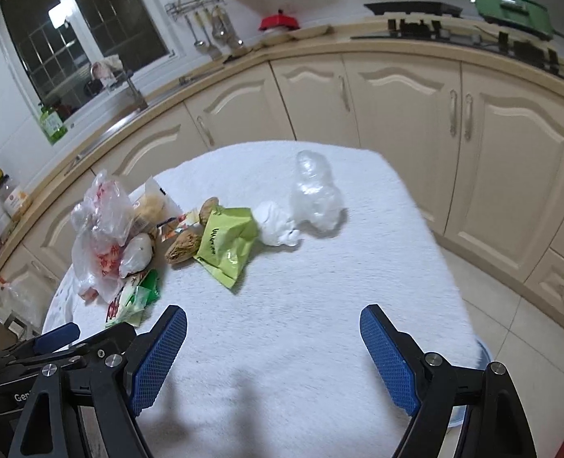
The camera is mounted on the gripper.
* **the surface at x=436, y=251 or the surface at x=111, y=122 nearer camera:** The surface at x=436, y=251
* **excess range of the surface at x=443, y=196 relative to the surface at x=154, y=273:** 49.6 centimetres
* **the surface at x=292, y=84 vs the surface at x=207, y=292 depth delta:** 71.3 centimetres
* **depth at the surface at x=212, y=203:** 27.3 centimetres
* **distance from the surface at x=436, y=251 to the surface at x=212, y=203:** 22.5 centimetres
